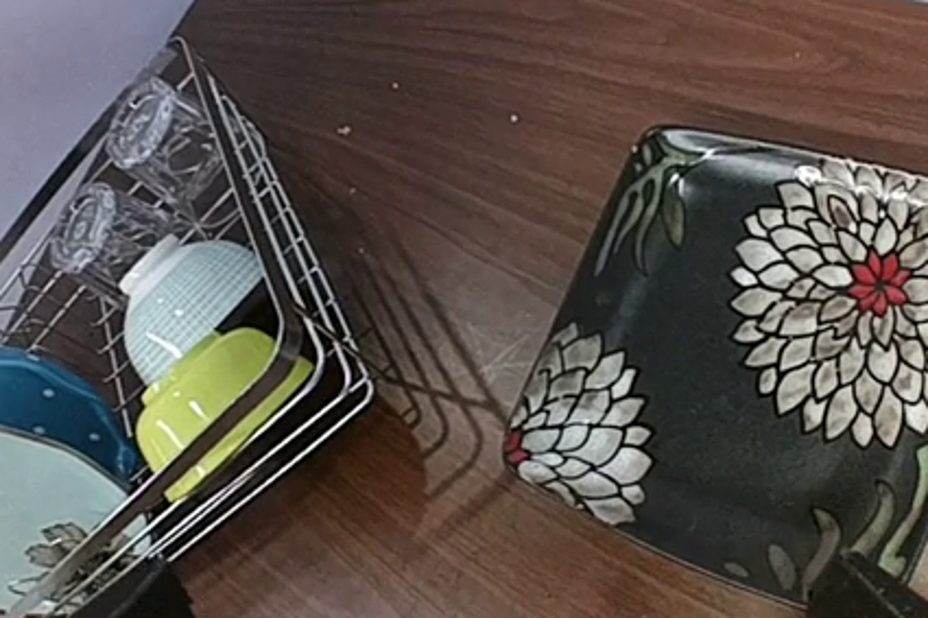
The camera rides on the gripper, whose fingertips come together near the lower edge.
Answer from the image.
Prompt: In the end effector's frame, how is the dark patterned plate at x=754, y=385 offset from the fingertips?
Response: right: 4.5 inches, down: 4.1 inches, forward: 7.5 inches

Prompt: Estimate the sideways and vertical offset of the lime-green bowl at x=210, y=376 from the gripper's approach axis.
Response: left: 5.6 inches, down: 4.8 inches

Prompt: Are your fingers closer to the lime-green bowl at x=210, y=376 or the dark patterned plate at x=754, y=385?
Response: dark patterned plate

